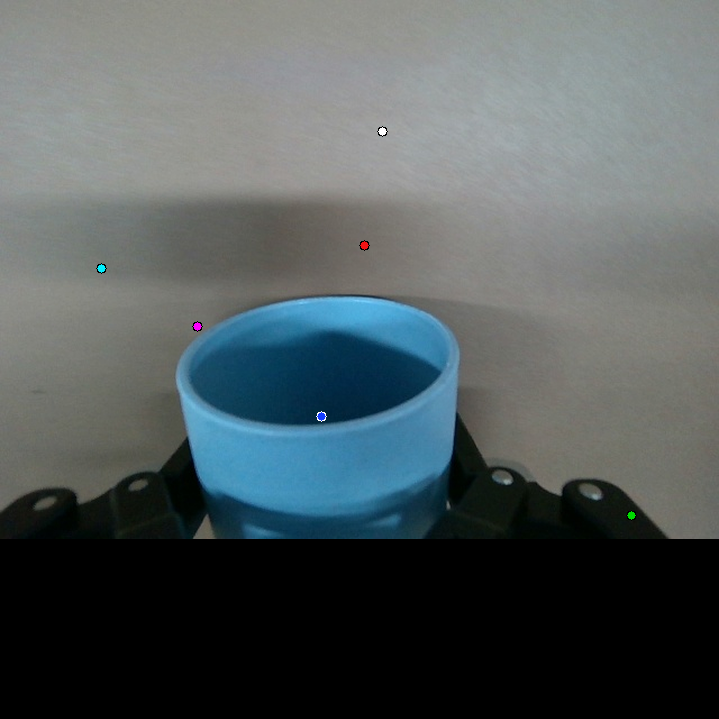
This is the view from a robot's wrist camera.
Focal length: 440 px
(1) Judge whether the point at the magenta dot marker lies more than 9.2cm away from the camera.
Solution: yes
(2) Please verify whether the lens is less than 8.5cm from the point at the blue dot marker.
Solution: no
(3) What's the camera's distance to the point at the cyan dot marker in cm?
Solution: 16.3cm
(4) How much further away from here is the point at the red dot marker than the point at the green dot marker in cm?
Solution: 6.3cm
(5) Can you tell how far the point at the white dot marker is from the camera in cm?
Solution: 14.8cm
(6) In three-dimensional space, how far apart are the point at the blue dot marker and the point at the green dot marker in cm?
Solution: 10.5cm
